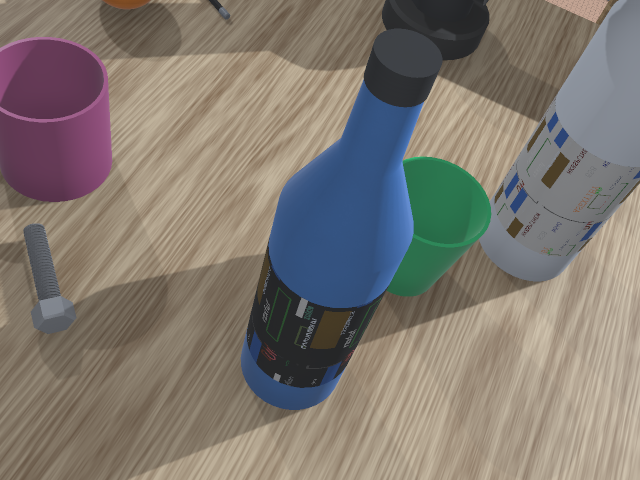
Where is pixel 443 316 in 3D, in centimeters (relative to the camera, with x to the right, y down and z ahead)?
(10.1, 6.3, 59.8)

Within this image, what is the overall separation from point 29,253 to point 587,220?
42.3 centimetres

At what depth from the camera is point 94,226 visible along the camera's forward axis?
1.907 ft

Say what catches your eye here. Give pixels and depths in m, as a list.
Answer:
- cup (439,219): 0.603 m

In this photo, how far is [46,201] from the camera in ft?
1.921

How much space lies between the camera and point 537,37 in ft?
2.762

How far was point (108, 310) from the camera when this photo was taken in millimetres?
542

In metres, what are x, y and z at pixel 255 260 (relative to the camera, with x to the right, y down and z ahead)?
(-0.052, 0.017, 0.593)

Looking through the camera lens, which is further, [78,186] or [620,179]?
[78,186]

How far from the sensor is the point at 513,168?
0.597m

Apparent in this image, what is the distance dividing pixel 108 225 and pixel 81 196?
0.036 metres

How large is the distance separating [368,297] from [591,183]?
22.3 cm

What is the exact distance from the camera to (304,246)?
0.376 meters

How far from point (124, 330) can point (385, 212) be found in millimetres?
260

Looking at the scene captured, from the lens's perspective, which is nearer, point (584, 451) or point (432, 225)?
point (584, 451)

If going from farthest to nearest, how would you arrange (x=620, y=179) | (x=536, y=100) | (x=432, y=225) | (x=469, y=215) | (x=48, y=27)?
1. (x=536, y=100)
2. (x=48, y=27)
3. (x=432, y=225)
4. (x=469, y=215)
5. (x=620, y=179)

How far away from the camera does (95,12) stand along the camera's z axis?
721 mm

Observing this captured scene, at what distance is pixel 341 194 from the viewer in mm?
355
